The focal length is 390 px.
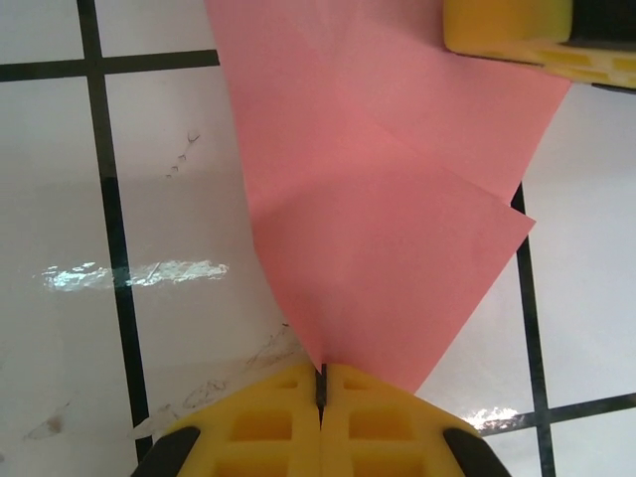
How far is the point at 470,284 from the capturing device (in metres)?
0.099

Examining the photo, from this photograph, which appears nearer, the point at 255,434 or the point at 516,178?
the point at 255,434

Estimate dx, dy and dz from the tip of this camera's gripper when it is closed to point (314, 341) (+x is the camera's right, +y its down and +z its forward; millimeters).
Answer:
(-2, -10, 1)

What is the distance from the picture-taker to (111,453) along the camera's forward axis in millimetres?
91

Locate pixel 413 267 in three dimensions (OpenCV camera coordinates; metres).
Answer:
(0.024, 0.007, 0.097)

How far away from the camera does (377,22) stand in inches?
3.76

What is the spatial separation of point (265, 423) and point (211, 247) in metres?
0.041

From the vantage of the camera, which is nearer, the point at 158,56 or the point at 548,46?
the point at 548,46

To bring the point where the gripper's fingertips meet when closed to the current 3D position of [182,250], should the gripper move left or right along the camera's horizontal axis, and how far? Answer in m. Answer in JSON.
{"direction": "left", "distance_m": 0.033}

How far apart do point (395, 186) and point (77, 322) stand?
81 mm

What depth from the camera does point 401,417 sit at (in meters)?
0.070

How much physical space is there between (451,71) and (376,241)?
0.046 metres

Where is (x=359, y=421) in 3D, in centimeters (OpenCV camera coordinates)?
(0.8, 3.3, 7.2)

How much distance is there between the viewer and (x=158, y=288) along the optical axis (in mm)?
92

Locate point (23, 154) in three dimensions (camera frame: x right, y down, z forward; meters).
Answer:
(-0.067, -0.020, 0.089)

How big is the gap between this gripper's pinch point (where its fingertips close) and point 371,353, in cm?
1.4

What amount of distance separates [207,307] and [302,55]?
0.212ft

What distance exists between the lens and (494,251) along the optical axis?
10.0cm

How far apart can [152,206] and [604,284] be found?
118mm

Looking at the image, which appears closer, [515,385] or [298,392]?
[298,392]

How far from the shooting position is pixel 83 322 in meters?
0.090

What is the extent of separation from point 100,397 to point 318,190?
7.0 centimetres

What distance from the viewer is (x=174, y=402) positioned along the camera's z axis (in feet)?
0.303

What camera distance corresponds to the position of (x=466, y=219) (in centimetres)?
9.8
